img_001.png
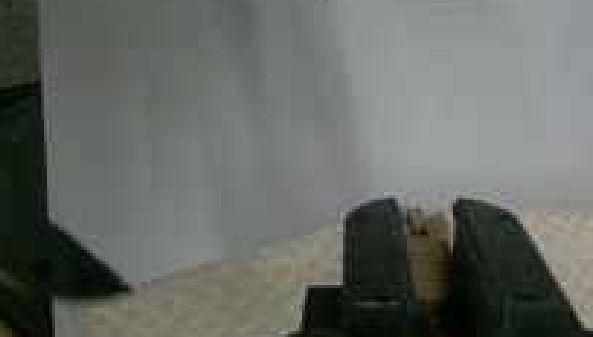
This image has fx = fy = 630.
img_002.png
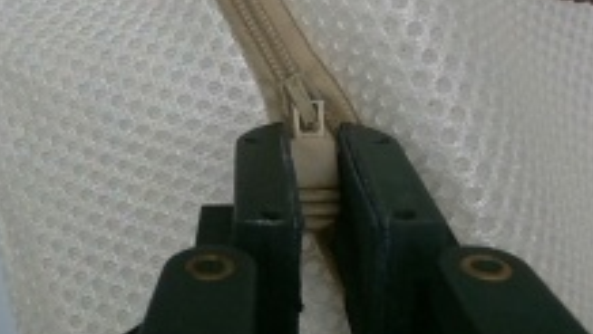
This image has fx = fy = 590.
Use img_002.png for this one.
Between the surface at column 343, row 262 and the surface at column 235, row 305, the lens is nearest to the surface at column 235, row 305.
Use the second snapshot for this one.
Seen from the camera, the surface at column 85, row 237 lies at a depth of 11.8 cm.
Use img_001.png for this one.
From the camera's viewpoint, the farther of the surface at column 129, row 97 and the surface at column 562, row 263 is the surface at column 129, row 97.
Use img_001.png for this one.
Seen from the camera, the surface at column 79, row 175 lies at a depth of 17.4 cm.
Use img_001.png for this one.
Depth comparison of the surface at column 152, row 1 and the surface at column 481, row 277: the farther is the surface at column 152, row 1.
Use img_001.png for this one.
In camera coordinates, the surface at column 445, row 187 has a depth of 16.2 cm.
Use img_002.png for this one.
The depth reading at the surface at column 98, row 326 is 9.7 cm.
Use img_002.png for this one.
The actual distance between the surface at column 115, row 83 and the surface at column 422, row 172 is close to 6.3 cm.
